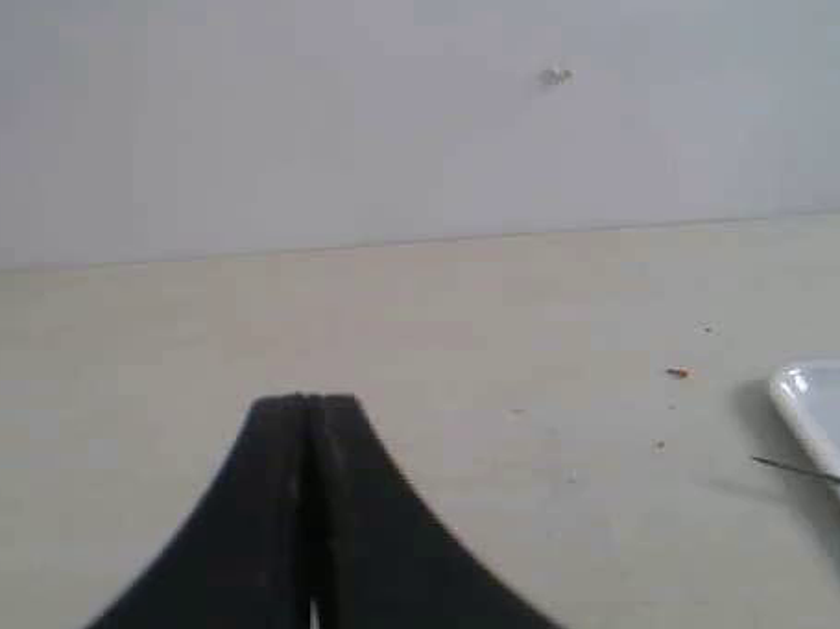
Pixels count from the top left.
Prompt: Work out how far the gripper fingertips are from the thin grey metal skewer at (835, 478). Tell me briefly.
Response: I estimate 0.391 m.

